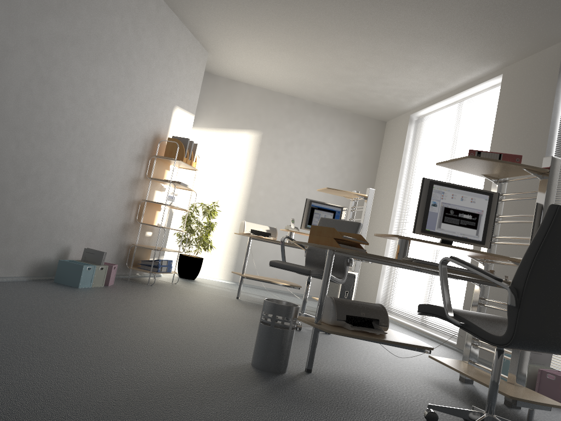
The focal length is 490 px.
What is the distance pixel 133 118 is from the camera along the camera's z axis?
5.03 metres

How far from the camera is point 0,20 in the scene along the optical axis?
3.30m

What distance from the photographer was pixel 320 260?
464 centimetres

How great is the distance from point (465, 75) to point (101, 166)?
4.06 meters

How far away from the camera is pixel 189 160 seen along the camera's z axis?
5.62 m

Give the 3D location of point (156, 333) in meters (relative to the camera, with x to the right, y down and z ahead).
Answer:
(-0.77, 0.76, 3.01)

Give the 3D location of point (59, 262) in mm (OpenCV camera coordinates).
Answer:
(-1880, 441, 4142)

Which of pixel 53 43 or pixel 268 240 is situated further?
pixel 268 240

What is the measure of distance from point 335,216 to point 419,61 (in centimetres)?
201

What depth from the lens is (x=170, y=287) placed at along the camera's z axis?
532 centimetres

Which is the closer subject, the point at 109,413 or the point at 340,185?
the point at 109,413

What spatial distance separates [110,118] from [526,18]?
3.84 meters

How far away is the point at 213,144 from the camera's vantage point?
284 inches

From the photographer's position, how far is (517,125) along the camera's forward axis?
474 centimetres

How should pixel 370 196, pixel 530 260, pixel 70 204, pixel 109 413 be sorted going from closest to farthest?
1. pixel 109 413
2. pixel 530 260
3. pixel 70 204
4. pixel 370 196

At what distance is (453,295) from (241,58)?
12.9 feet

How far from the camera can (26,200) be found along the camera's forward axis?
380cm

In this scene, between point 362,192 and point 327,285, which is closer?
point 327,285

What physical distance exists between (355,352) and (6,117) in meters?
3.09

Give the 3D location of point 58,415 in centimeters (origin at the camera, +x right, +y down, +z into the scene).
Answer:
(-72, 66, 157)

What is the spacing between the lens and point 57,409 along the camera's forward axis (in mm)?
1615

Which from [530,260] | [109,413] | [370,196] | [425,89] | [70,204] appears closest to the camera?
[109,413]

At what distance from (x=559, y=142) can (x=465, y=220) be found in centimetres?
177
